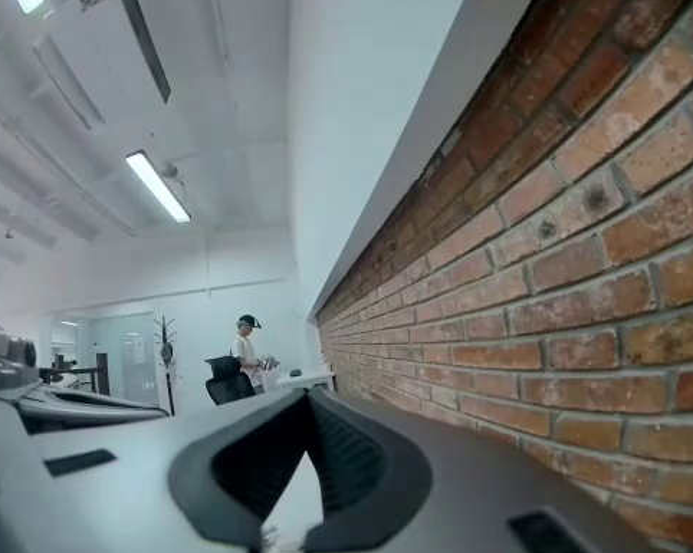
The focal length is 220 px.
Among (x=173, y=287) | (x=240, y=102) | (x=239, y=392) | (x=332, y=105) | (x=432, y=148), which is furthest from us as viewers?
(x=173, y=287)

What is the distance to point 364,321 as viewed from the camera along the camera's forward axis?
111.9 centimetres

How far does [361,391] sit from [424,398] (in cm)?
76.1

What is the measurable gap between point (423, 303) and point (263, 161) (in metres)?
2.530

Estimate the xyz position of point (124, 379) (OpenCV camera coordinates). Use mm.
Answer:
(-3496, 1687, 2164)

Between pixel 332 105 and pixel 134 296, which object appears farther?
pixel 134 296

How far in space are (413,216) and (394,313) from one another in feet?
1.159

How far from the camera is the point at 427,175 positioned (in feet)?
1.659

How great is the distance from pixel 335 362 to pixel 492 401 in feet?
5.914

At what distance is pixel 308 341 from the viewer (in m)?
3.134

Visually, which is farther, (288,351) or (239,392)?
(288,351)

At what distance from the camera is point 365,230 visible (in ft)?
2.288

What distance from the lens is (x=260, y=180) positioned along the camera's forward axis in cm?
258.4

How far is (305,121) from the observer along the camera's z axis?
1093 mm

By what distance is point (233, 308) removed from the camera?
301.8 centimetres

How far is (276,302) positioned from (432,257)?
301.3 centimetres

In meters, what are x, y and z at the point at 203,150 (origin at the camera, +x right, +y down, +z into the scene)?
(-1.534, -1.451, 1.902)

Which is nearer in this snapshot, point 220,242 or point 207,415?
point 207,415

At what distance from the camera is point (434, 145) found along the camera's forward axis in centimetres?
39.0

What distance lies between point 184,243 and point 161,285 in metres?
0.828

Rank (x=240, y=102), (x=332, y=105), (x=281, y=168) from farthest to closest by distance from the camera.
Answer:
(x=281, y=168) > (x=240, y=102) > (x=332, y=105)

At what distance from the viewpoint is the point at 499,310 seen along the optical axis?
0.369 m

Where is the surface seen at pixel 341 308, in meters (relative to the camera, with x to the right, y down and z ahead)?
(-0.034, 0.229, 1.568)
